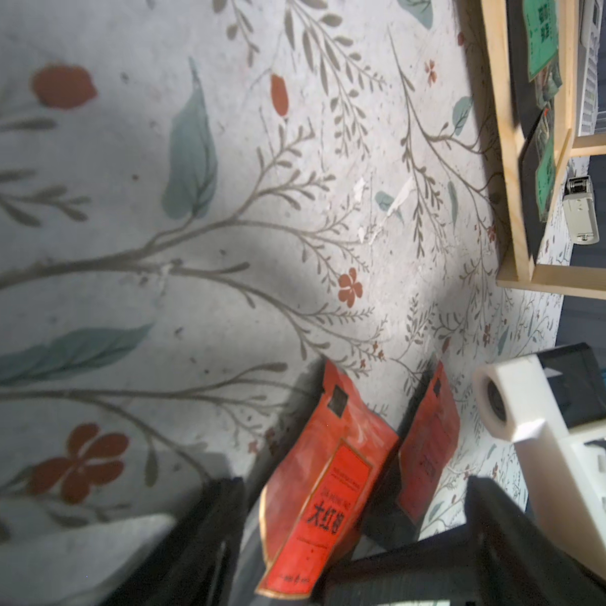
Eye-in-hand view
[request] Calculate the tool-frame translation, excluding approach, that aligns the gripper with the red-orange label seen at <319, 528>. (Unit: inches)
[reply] left 0.5 in, down 1.5 in
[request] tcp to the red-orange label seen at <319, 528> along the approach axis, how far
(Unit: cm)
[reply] ~1.4 cm
